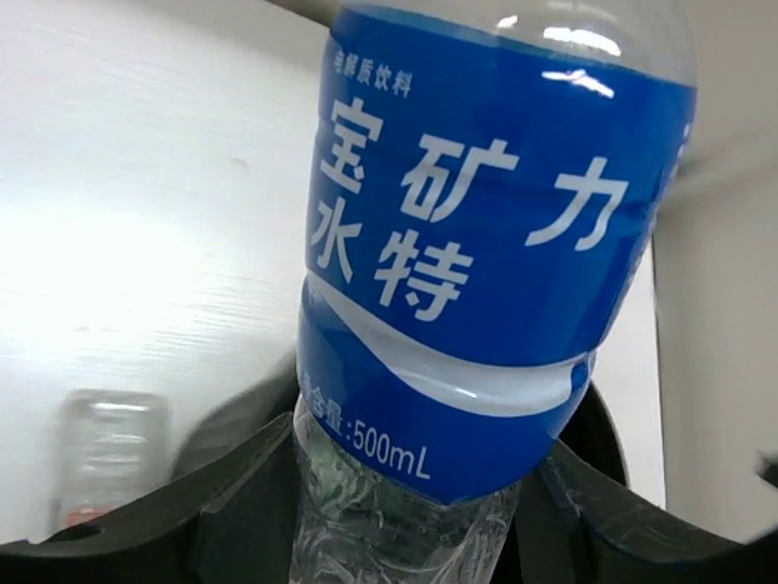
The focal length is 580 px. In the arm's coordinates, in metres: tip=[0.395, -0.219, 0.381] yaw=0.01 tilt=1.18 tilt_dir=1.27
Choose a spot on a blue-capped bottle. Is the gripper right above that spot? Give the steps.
Blue-capped bottle: pixel (501, 141)
Spot straight below the gripper: (141, 456)
Gap right in the image ≈ -0.040 m, after correcting for the viewing angle (in raw pixels, the point is right of the landing spot)
Gap up in the image ≈ 0.026 m
Image right, in the arm's axes = (cos(yaw), sin(yaw)) = (cos(0.01), sin(0.01)) = (1.000, 0.010)
Image up, in the arm's axes = (-sin(yaw), cos(yaw)) = (-0.010, 1.000)
Move = gap right × image right + gap up × image up = -0.040 × (1.000, 0.010) + 0.026 × (-0.010, 1.000) = (-0.040, 0.026) m
Target = tip + move = (0.395, -0.219) + (-0.040, 0.026) = (0.355, -0.193) m
Distance to move = √((-0.040)² + 0.026²) = 0.048 m
Lined up (within 0.02 m)? 0.048 ≥ 0.02, so no
